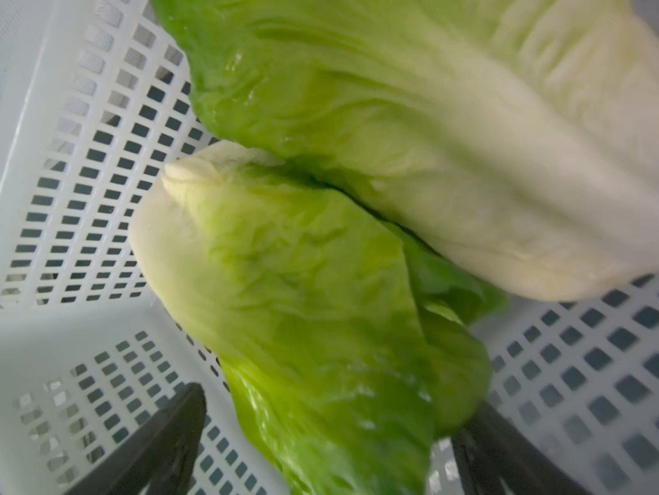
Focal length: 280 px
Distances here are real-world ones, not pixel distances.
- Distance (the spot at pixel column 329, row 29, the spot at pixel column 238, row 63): 2.8 cm
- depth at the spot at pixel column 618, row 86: 6.8 cm
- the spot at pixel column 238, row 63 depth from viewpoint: 8.0 cm
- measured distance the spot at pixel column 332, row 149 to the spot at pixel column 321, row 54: 2.3 cm
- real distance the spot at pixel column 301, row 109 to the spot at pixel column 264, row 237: 3.6 cm
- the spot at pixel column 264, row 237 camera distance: 8.0 cm
